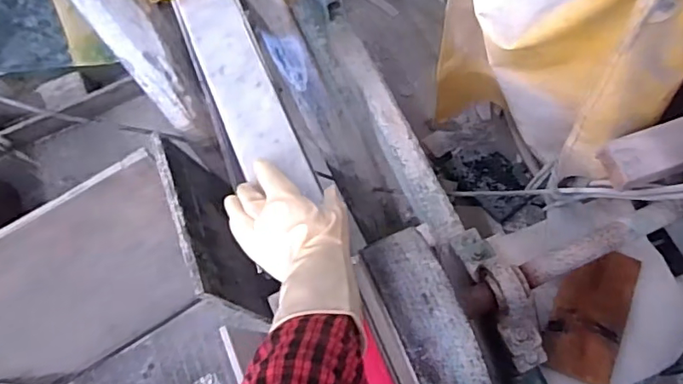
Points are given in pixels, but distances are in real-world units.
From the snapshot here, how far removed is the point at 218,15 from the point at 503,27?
43.0 cm

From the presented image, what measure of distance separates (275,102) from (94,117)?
1155mm

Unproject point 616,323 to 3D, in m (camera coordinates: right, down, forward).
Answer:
(0.490, 0.235, 0.870)

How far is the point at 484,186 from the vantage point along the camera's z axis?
1480 millimetres

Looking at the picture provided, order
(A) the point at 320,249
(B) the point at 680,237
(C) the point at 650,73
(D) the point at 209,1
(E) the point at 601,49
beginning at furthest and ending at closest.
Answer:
(B) the point at 680,237 > (D) the point at 209,1 > (E) the point at 601,49 > (C) the point at 650,73 > (A) the point at 320,249

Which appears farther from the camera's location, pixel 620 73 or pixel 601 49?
pixel 601 49

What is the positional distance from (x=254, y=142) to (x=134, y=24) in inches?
10.83

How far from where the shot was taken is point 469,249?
0.807 metres

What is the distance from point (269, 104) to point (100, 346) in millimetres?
858

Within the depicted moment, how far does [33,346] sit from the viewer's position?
1147mm

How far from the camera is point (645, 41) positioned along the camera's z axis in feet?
1.903

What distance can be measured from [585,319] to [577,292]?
0.167ft

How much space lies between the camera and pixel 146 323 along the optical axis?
1330 mm

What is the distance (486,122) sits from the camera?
1589mm

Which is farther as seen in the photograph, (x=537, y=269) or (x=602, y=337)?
(x=602, y=337)

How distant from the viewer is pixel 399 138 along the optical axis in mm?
1023

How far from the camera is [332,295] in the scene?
19.15 inches

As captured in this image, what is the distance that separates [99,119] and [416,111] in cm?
93.2

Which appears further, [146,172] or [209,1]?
[146,172]

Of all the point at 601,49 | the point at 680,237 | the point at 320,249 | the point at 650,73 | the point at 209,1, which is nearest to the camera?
the point at 320,249

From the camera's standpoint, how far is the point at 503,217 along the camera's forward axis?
1.434 meters

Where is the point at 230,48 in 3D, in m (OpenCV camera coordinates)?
(-0.145, -0.196, 0.785)

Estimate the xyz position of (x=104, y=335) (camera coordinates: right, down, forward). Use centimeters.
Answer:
(-51.8, 32.8, 127.8)
